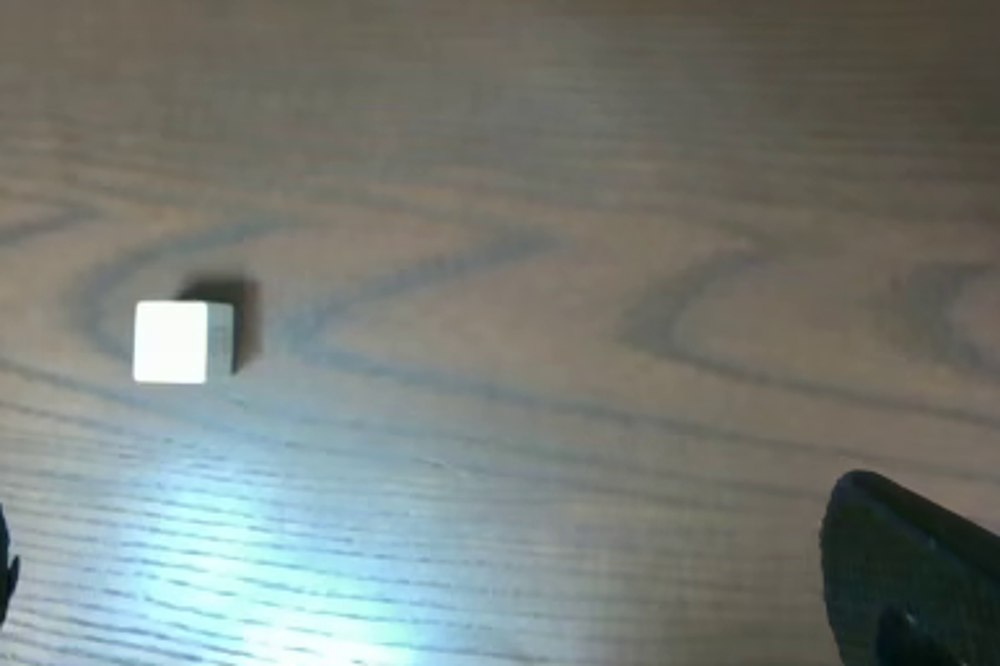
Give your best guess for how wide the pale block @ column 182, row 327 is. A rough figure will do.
Best guess: 4 cm.
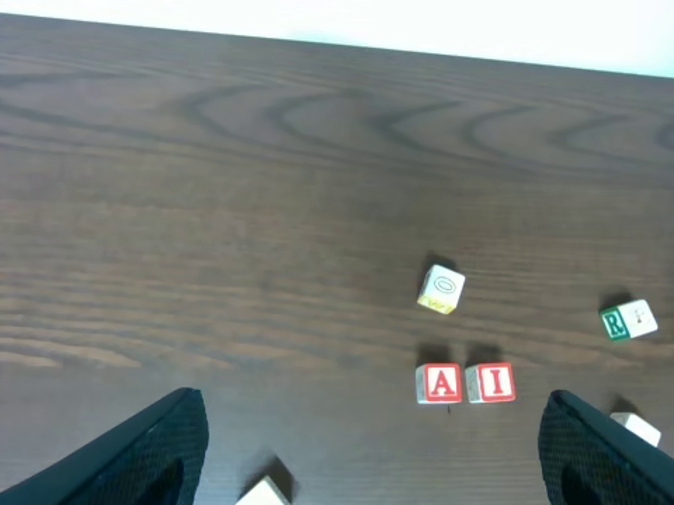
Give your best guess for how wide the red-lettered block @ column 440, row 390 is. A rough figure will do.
Best guess: 4 cm.
